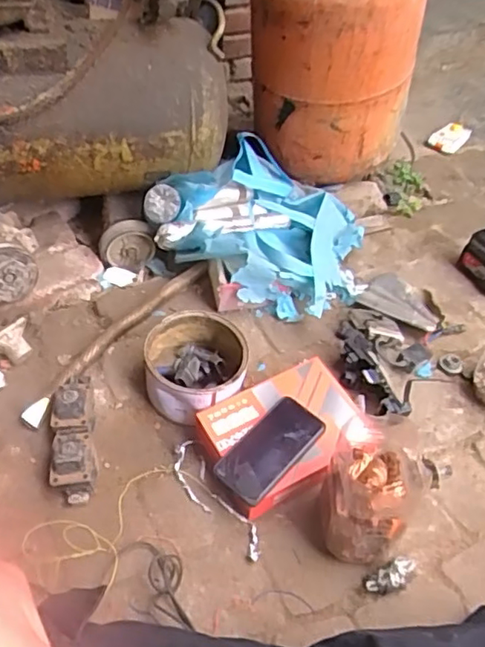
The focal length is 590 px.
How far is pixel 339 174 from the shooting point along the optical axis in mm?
1216

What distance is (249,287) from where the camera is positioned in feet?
3.242

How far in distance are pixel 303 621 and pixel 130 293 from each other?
584 mm

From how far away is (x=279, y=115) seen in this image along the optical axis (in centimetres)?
114.3

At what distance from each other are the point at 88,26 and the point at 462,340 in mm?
784

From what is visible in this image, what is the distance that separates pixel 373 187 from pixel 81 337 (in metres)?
0.699

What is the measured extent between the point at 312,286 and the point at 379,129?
35.6 centimetres

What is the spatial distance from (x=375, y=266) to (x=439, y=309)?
0.475ft

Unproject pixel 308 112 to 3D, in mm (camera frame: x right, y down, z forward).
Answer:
(121, -396, 1111)

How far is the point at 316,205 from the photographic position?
1131mm

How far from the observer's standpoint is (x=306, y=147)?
1.182 metres

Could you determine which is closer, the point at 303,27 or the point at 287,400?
the point at 287,400

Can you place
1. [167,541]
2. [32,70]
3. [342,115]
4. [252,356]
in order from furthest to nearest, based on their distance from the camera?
1. [342,115]
2. [252,356]
3. [32,70]
4. [167,541]

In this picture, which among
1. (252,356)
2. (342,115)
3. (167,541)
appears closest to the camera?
(167,541)

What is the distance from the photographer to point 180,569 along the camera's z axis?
0.737 metres

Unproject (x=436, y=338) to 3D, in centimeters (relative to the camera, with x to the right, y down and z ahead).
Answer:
(31.5, 2.4, 100.9)

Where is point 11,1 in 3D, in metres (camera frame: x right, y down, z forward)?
(-0.314, -0.439, 0.758)

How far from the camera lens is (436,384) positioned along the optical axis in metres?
0.946

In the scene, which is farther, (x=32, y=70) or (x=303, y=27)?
(x=303, y=27)

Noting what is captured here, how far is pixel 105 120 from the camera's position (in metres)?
0.896

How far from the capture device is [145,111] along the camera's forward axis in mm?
911

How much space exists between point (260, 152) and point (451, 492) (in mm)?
709

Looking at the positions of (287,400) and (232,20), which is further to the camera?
(232,20)
